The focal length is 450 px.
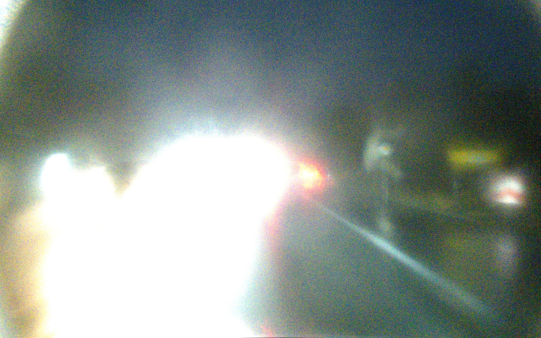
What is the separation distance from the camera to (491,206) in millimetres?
13522

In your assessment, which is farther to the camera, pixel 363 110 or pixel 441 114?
pixel 363 110

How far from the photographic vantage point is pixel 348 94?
27113 mm

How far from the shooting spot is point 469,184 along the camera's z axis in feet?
60.3

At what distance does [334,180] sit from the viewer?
5467cm

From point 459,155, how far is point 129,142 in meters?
13.0

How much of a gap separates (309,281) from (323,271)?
380mm

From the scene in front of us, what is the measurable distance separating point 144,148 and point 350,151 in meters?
17.5

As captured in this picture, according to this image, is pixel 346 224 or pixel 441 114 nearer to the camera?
pixel 346 224

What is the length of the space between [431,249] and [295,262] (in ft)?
41.4

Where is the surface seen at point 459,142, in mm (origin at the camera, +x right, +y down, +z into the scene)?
(7458, -920, 18427)

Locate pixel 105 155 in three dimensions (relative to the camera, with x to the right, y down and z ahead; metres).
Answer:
(-4.23, -0.25, 11.38)

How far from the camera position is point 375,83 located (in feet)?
87.8

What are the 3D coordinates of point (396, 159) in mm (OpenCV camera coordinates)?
(7222, -382, 26922)

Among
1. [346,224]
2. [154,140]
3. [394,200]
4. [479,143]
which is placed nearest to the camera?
[154,140]

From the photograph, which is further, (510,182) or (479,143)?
(479,143)

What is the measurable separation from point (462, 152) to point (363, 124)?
9347mm

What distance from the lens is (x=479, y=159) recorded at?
60.1 feet

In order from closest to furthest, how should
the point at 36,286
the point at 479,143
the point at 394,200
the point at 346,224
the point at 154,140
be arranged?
1. the point at 36,286
2. the point at 154,140
3. the point at 346,224
4. the point at 479,143
5. the point at 394,200

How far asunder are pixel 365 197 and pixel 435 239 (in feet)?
29.1

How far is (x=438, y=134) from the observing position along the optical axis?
60.9 ft

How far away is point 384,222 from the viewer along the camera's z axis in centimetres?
2715

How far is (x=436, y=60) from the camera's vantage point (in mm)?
18308
